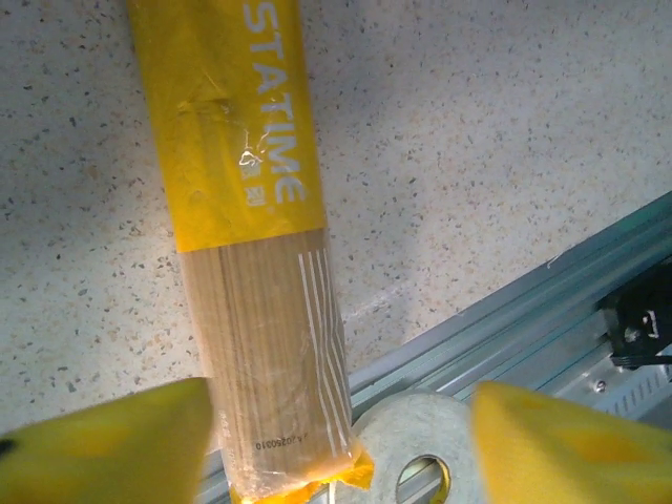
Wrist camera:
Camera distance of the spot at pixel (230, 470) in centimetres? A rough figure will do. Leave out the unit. 20
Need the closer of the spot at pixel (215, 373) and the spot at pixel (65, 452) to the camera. spot at pixel (65, 452)
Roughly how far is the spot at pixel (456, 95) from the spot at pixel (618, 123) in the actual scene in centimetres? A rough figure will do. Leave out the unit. 16
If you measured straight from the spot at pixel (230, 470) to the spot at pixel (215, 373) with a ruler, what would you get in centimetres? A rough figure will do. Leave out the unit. 5
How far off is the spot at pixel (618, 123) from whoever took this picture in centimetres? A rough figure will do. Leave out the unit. 33
